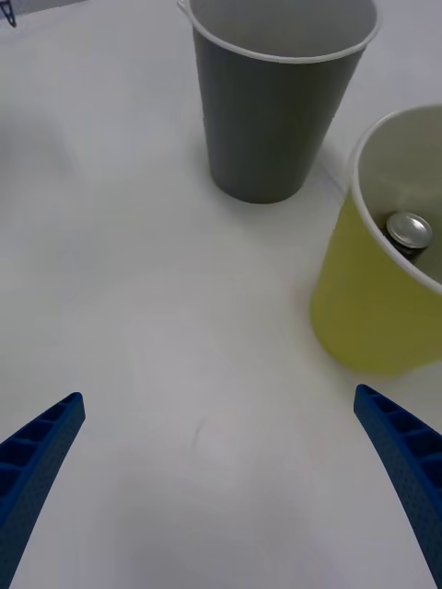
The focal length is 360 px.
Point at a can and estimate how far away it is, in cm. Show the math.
Position in the image: (408, 230)
Opposite edges: (391, 215), (425, 249)
Size in pixels = √((425 - 391)² + (249 - 215)²) = 48 px
True size ≈ 5.2 cm
Distance = focal length × true size / size in pixels = 360 × 5.2 / 48 = 39.0 cm
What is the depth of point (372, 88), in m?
0.686
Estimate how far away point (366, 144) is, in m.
0.291
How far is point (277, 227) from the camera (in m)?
0.530
